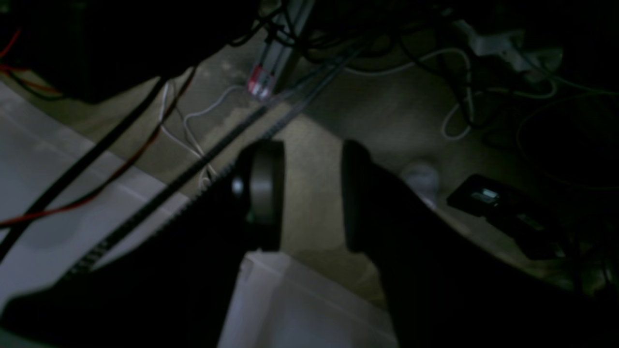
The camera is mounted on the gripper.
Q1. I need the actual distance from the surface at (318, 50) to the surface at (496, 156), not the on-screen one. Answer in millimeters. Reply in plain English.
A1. The actual distance between the surface at (318, 50) and the surface at (496, 156) is close to 579 mm.

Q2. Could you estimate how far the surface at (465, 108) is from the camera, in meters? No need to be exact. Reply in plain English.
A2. The surface at (465, 108) has a depth from the camera of 0.70 m.

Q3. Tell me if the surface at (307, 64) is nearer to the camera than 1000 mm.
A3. Yes

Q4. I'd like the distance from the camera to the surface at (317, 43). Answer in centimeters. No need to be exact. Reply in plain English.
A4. In camera coordinates, the surface at (317, 43) has a depth of 60 cm.

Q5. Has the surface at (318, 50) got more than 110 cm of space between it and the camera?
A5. No

